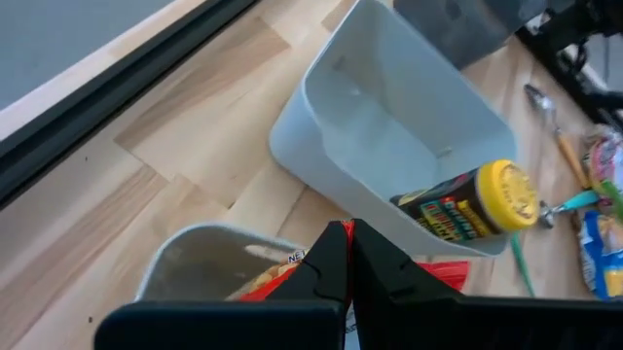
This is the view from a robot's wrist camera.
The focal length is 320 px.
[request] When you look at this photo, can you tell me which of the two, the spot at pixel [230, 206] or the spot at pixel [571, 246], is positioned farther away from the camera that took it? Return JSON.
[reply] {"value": "spot at pixel [571, 246]"}
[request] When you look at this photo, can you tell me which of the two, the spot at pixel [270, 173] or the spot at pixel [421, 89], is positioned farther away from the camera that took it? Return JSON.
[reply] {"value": "spot at pixel [421, 89]"}
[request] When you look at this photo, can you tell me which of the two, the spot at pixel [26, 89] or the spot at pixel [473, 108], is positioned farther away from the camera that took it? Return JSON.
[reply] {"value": "spot at pixel [473, 108]"}
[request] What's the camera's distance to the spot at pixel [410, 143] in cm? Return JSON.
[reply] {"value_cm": 33.3}
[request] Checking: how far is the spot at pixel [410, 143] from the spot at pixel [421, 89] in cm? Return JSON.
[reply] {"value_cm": 6.1}
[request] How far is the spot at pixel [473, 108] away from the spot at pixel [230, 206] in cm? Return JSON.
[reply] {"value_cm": 23.2}
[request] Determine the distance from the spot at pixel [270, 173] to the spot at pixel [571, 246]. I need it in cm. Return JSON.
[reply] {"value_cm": 44.3}
